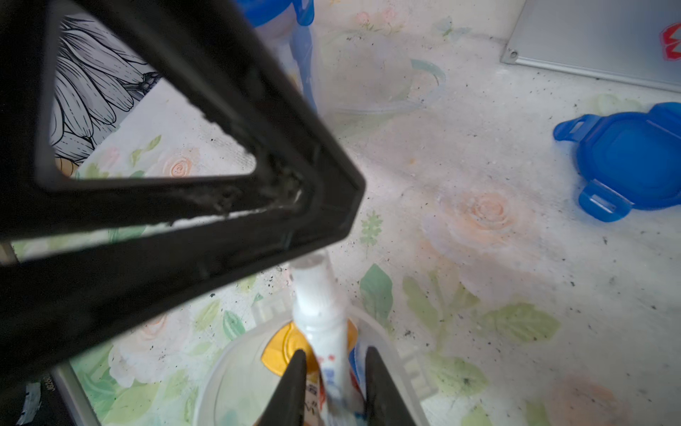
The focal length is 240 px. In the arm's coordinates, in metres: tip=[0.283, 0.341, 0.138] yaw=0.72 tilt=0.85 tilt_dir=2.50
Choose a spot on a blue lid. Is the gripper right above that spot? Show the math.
Blue lid: at (615, 138)
Where the gripper would land: (335, 358)
Offset right in the picture ≈ 0.225 m
Offset up in the picture ≈ 0.156 m
Picture right, in the arm's axes = (cos(yaw), sin(yaw)) = (cos(0.72), sin(0.72)) = (0.752, 0.659)
Picture up, in the arm's axes = (-sin(yaw), cos(yaw)) = (-0.659, 0.752)
Move = offset right × picture right + offset up × picture up = 0.225 × (0.752, 0.659) + 0.156 × (-0.659, 0.752) = (0.066, 0.266) m
Target = tip + move = (0.283, 0.341) + (0.066, 0.266) = (0.349, 0.607) m
Length of the move = √(0.066² + 0.266²) = 0.274 m
Lined up (within 0.02 m)? 0.274 ≥ 0.02, so no
